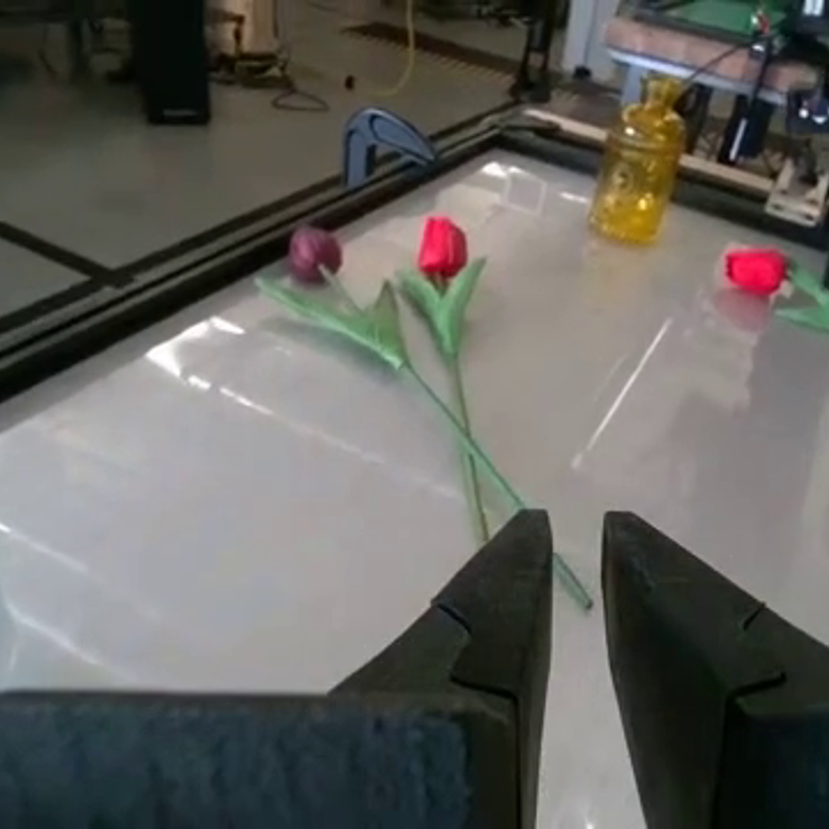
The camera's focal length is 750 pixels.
If the gripper swept sideways toward the leaf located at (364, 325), which of its sides, right or left, would the gripper reach last, as seen from the camera?
Answer: left
If horizontal pixel positions are counted from the image's right edge, is the leaf's value smaller or larger than the gripper's?
Answer: larger
